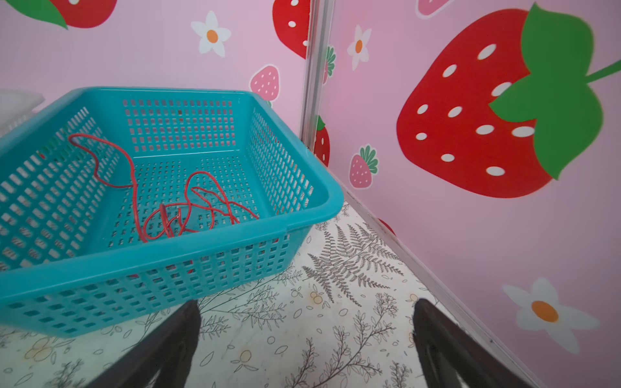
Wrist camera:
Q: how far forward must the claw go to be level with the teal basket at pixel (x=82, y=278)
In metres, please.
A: 0.014 m
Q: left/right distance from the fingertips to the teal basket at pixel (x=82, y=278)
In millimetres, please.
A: 106 mm to the left
